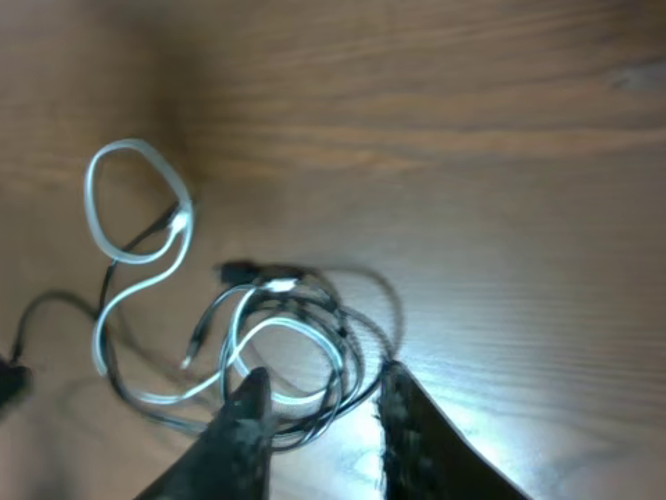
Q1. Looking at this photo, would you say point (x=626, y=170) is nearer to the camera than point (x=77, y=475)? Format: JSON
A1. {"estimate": true}

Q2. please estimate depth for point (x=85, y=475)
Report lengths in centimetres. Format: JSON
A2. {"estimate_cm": 45}

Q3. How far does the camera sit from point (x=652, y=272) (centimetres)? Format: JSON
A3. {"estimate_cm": 27}

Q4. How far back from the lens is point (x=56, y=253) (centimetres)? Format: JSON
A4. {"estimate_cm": 43}

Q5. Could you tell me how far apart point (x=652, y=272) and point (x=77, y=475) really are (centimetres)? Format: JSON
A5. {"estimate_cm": 54}

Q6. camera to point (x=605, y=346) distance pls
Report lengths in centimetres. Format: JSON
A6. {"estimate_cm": 28}

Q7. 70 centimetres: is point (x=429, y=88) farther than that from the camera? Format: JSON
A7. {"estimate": false}

